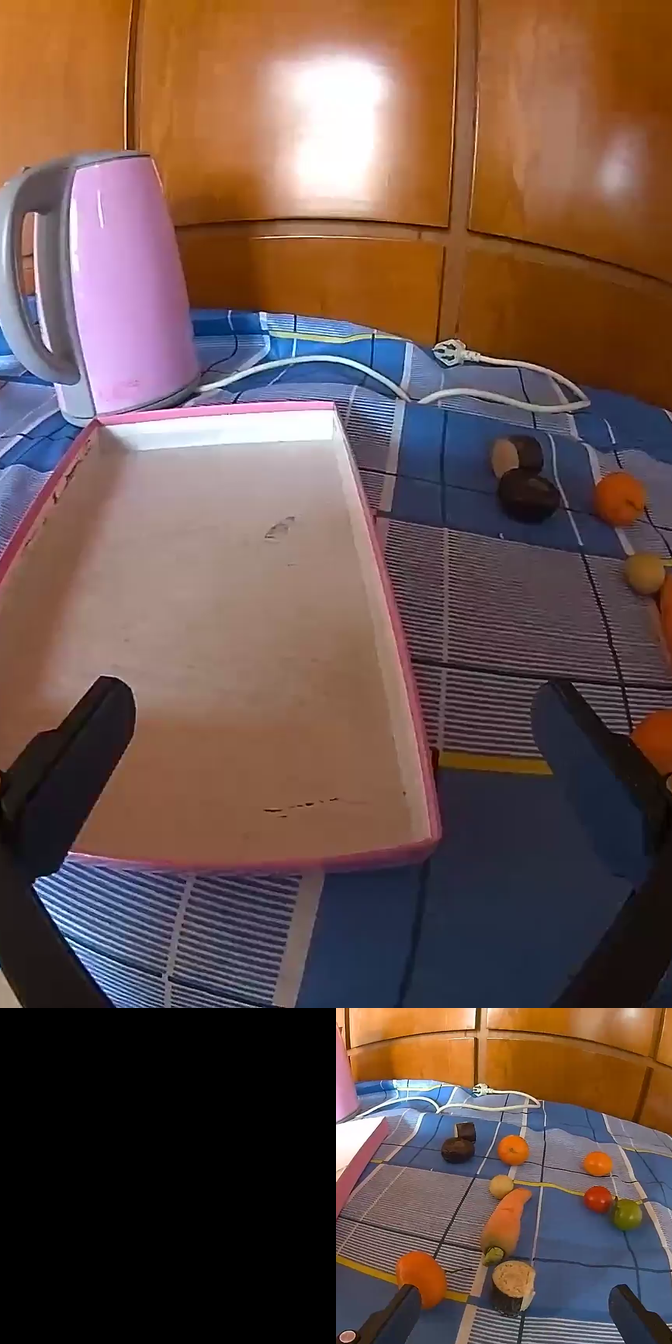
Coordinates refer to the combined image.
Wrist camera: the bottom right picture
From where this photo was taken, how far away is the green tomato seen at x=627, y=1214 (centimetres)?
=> approximately 21.2 cm
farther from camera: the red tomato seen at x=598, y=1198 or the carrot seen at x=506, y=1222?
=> the red tomato
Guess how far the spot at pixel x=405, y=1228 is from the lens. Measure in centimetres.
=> approximately 20.7 cm
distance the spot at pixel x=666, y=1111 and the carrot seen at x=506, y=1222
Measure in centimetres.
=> approximately 54.2 cm
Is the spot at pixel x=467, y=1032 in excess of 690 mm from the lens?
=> no
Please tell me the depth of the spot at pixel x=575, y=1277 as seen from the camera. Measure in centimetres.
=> approximately 17.1 cm
